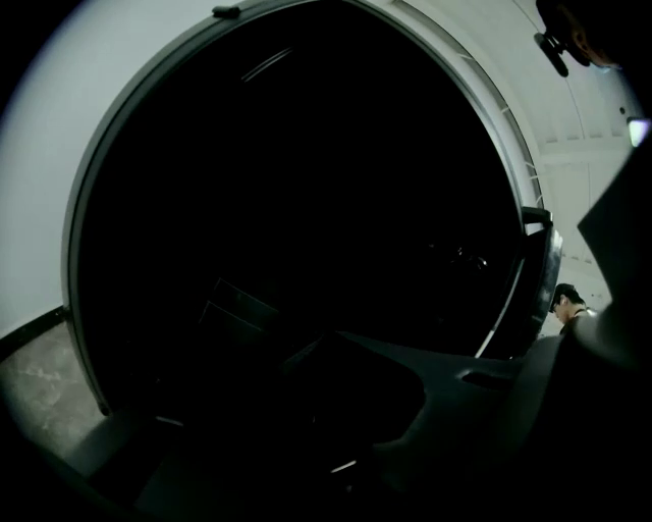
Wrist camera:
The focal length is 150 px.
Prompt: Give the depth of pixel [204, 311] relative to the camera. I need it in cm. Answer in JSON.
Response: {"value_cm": 30.7}

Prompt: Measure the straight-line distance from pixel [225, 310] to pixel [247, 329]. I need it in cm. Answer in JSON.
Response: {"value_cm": 7.0}

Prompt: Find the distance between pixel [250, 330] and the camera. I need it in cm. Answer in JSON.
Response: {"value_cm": 33.2}

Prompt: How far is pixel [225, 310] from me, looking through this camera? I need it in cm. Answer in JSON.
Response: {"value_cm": 31.9}

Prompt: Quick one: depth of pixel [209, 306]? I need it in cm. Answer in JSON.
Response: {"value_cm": 30.9}

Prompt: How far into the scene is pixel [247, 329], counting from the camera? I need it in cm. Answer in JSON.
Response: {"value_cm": 33.1}

